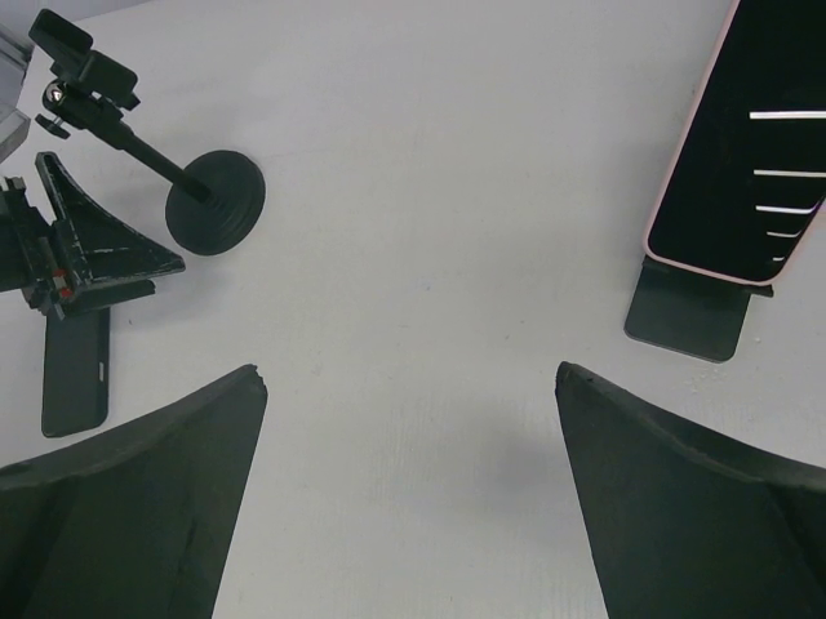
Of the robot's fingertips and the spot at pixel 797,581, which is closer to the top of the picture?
The robot's fingertips

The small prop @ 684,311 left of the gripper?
No

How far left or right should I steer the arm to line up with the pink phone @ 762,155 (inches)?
6.7 in right

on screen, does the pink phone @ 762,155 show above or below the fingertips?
Above

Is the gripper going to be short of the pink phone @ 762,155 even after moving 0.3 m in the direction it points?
No

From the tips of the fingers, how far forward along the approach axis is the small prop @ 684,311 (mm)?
140 mm

